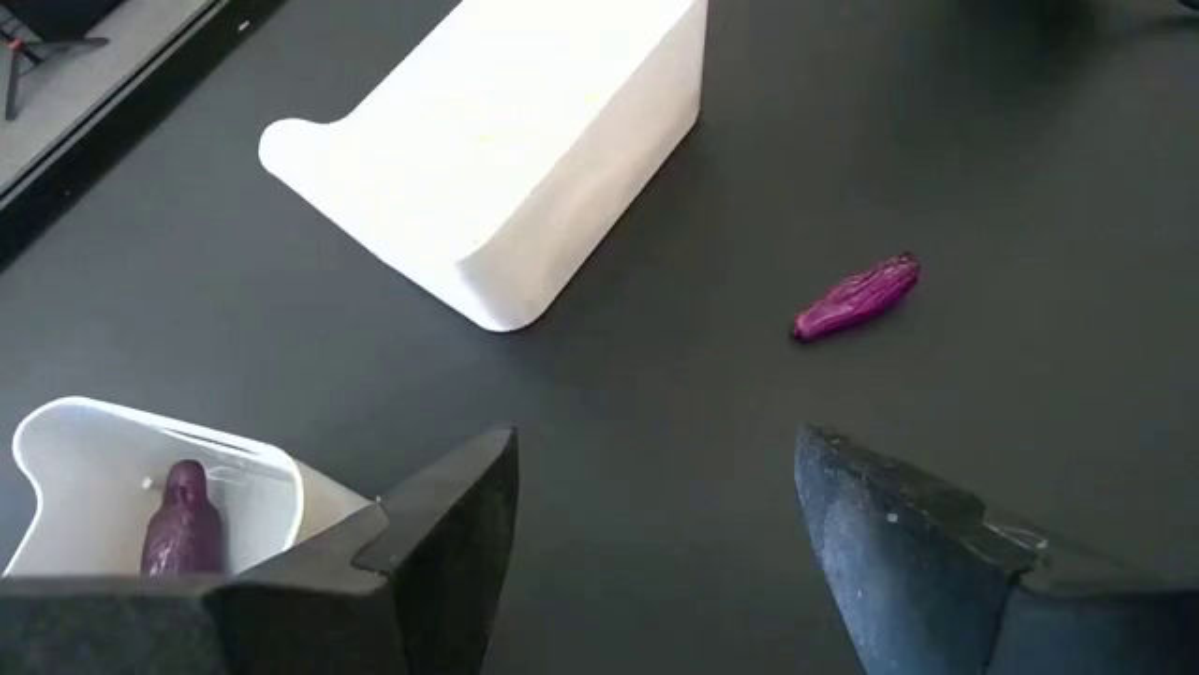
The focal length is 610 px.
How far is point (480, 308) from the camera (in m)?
0.278
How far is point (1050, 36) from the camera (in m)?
0.320
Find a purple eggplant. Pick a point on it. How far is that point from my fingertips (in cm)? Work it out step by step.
Where the fingertips would meet: pixel (660, 450), depth: about 11.0 cm
Purple eggplant: pixel (872, 291), depth: about 26.4 cm
Ahead = object depth - fingertip depth = 26.4 - 11.0 = 15.4 cm
Right of the fingertips: about 10.7 cm
Down from the fingertips: about -4.2 cm
Total distance = sqrt(ahead^2 + right^2 + down^2) = sqrt(15.4^2 + 10.7^2 + (-4.2)^2) = 19.2 cm
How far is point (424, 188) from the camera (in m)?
0.323
